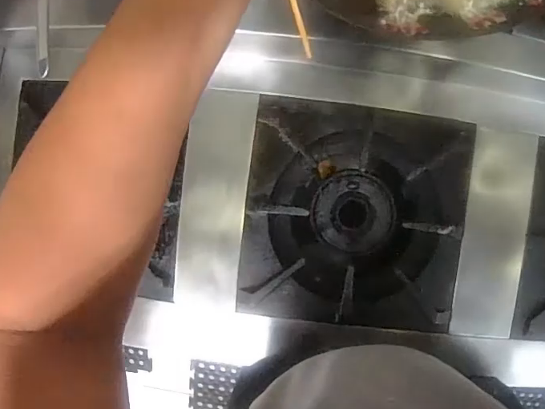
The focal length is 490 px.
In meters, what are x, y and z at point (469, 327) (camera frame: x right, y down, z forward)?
(0.279, 0.178, 0.652)

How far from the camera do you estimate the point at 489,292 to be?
64.6 centimetres

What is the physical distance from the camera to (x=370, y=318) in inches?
26.21

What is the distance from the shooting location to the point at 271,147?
26.31 inches

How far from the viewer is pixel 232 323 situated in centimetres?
153.6

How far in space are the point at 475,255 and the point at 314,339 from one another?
0.26m

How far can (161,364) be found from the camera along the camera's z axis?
1.55 meters

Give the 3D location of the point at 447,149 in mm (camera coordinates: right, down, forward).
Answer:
(239, -78, 646)

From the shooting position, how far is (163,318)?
1509 mm

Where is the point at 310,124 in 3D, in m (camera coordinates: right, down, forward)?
(0.050, -0.108, 0.662)

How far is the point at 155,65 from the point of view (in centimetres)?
23.0

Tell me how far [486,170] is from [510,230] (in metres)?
0.10

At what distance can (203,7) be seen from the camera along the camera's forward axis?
246mm

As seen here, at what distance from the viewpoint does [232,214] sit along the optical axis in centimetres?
69.1
